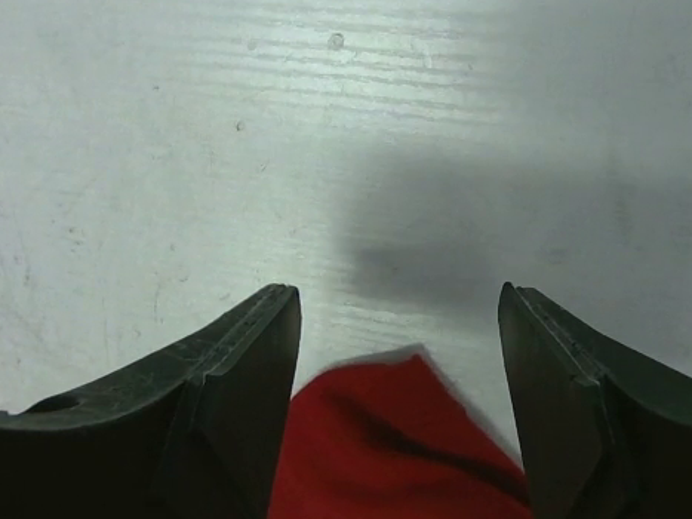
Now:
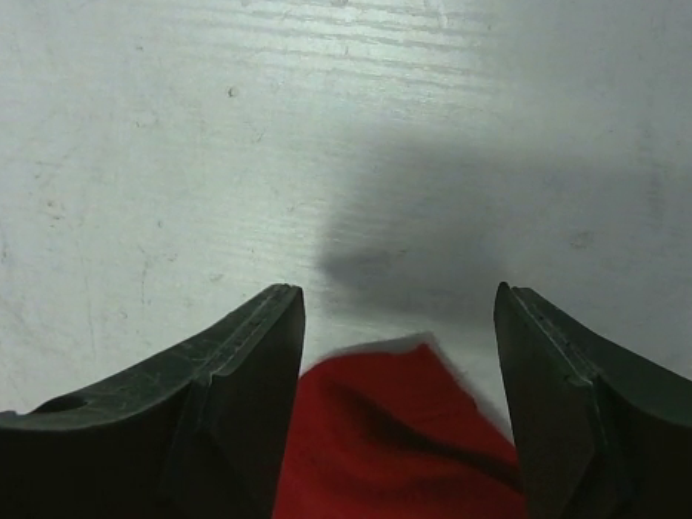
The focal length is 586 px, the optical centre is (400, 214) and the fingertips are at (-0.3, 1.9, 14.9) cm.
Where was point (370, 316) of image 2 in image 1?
[365, 329]
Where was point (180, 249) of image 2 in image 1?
[190, 271]
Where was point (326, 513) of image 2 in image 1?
out of view
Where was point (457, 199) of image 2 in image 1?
[444, 219]
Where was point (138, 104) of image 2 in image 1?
[154, 138]
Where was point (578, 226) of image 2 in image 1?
[555, 243]
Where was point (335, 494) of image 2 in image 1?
[334, 499]
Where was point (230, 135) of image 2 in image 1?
[237, 165]
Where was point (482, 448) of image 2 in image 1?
[474, 454]
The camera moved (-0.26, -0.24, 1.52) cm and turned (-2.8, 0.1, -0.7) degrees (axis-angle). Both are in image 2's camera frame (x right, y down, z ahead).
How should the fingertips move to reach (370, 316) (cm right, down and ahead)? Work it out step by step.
Match in image 1: (365, 329)
Lens distortion: small
Corrected for the turn = (365, 329) rotated by (2.8, -0.1, 0.7) degrees = (363, 299)
Shift in y = 299 - 316 = -17 px
Pixels from centre = 299 - 214 = 85 px
Depth = (focal length * move down - pixels from centre * move ahead) / shift = (586 * (-0.24) - 85 * 1.52) / (-17) = (-140.64 - 129.2) / (-17) = -269.84 / (-17) = 15.9 cm
Right of the camera = (x - centre x) * depth / focal length = (370 - 400) * 15.9 / 586 = -0.8 cm
Down from the camera = (y - centre y) * depth / focal length = (316 - 214) * 15.9 / 586 = 2.8 cm
Offset = (right, down, depth) - fingertips = (-0.8, 2.8, 15.9) - (-0.3, 1.9, 14.9) = (-0.5, 0.9, 1.0) cm
Between the fingers? maybe
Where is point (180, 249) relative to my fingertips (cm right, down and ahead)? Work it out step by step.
Match in image 1: (190, 271)
Lens distortion: small
Corrected for the turn = (190, 271) rotated by (2.8, -0.1, 0.7) degrees = (189, 240)
Shift in x = 189 - 180 = 9 px, too small to triangulate
Estimated depth ≈ 17.3 cm
Right of the camera = (x - centre x) * depth / focal length = (180 - 400) * 17.3 / 586 = -6.5 cm
Down from the camera = (y - centre y) * depth / focal length = (249 - 214) * 17.3 / 586 = 1.0 cm
Offset = (right, down, depth) - fingertips = (-6.5, 1.0, 17.3) - (-0.3, 1.9, 14.9) = (-6.2, -0.9, 2.4) cm
Between the fingers? no
